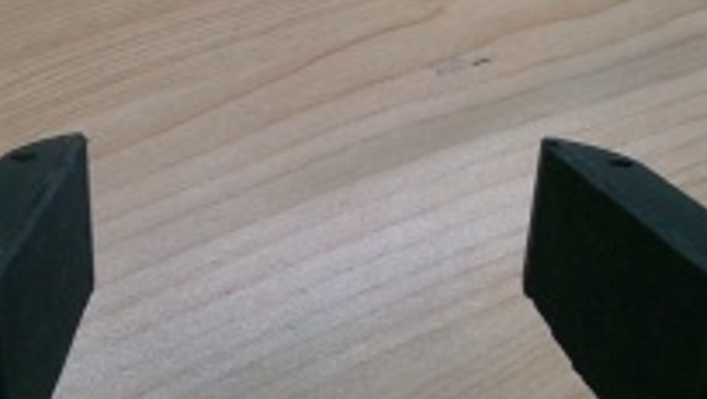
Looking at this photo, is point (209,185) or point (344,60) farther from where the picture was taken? point (344,60)
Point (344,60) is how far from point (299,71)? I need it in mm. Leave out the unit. 13
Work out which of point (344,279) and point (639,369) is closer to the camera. point (639,369)
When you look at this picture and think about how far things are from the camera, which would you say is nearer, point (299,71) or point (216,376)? point (216,376)
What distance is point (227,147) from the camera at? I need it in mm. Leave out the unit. 174
